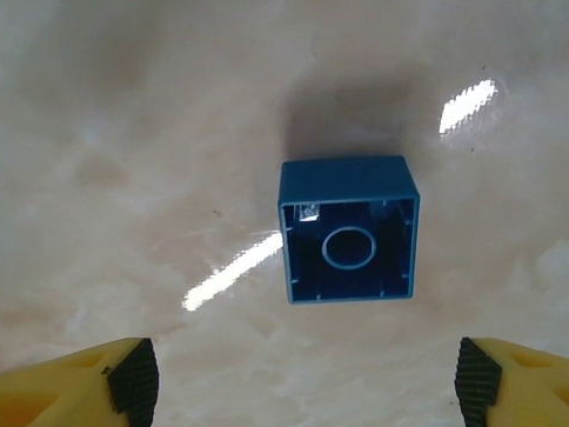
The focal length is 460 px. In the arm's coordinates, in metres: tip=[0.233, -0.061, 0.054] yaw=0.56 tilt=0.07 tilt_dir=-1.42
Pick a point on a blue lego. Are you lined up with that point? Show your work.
Blue lego: at (347, 232)
Where the gripper would land: (310, 275)
Offset right in the picture ≈ 0.008 m
Offset up in the picture ≈ 0.008 m
Picture right, in the arm's axes = (cos(yaw), sin(yaw)) = (cos(0.56), sin(0.56)) = (0.847, 0.531)
Picture up, in the arm's axes = (-sin(yaw), cos(yaw)) = (-0.531, 0.847)
Move = offset right × picture right + offset up × picture up = 0.008 × (0.847, 0.531) + 0.008 × (-0.531, 0.847) = (0.003, 0.011) m
Goal = tip + move = (0.233, -0.061) + (0.003, 0.011) = (0.236, -0.050) m
Distance to move = √(0.003² + 0.011²) = 0.011 m
Lined up (within 0.02 m)? 0.011 < 0.02, so yes
